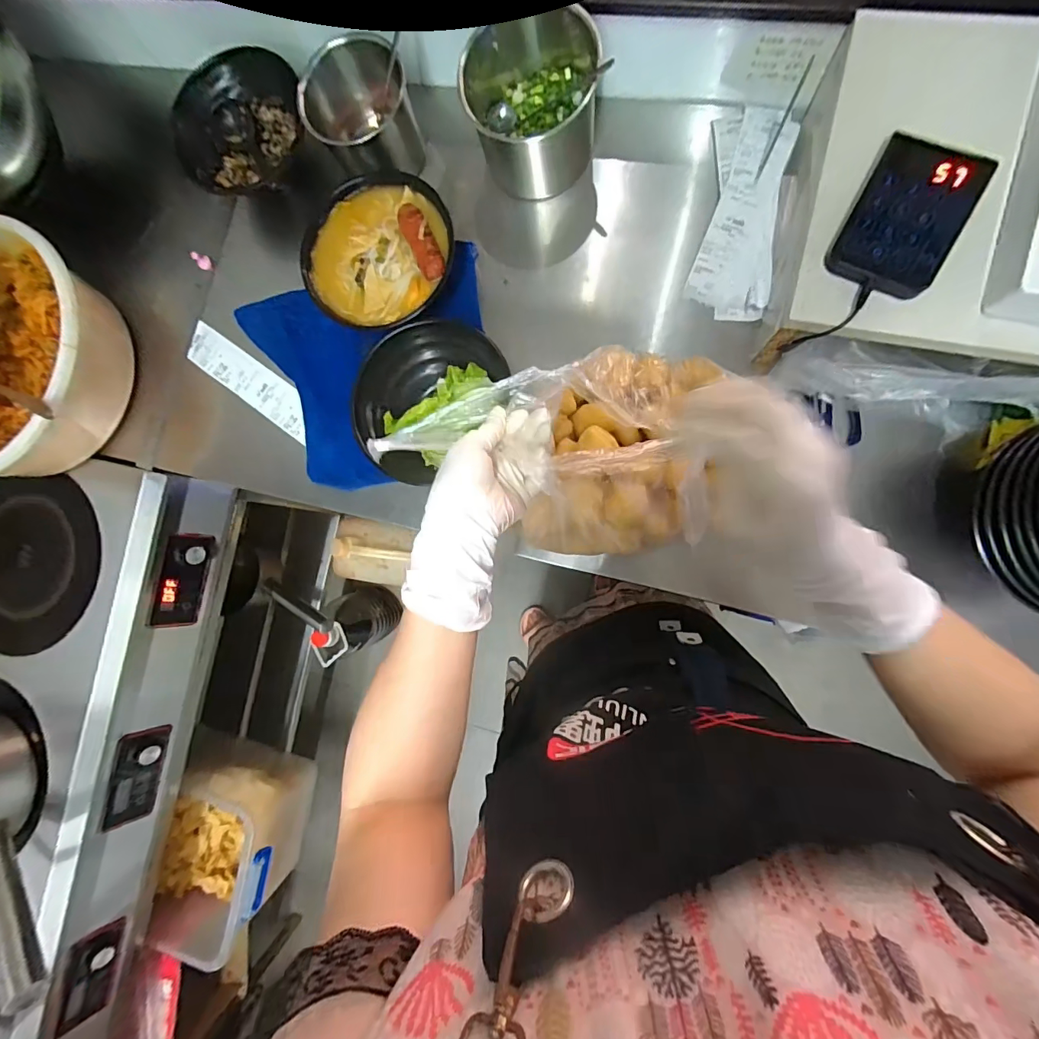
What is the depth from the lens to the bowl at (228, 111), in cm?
61.2
